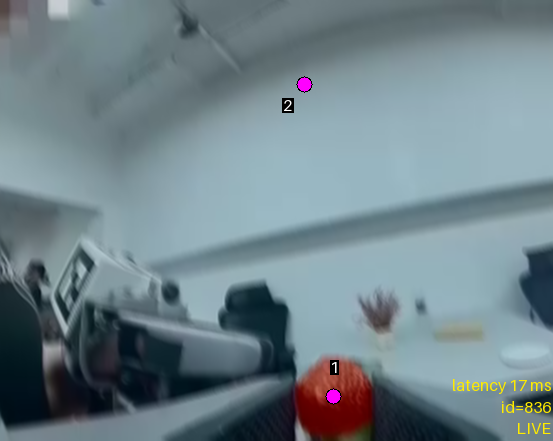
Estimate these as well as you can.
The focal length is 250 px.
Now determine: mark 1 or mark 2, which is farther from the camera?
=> mark 2
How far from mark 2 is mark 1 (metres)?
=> 2.11
